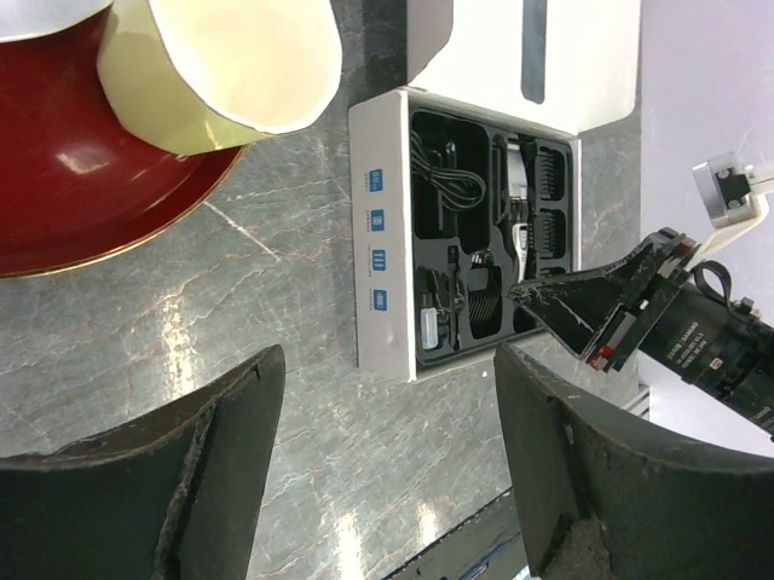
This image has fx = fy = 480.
- Which object is closer to the gripper's fingertips in 3D space, the red plate near (87, 190) or the yellow cup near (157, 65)?
A) the yellow cup B) the red plate
- A
- As the camera sees it, how much left or right, up or down, and forward or back does the yellow cup near (157, 65) need to travel to get to the white cardboard box near (455, 35)?
A) left: 0.12 m, down: 0.07 m and forward: 0.11 m B) right: 0.12 m, up: 0.07 m and forward: 0.11 m C) right: 0.12 m, down: 0.07 m and forward: 0.11 m D) left: 0.12 m, up: 0.07 m and forward: 0.11 m
- B
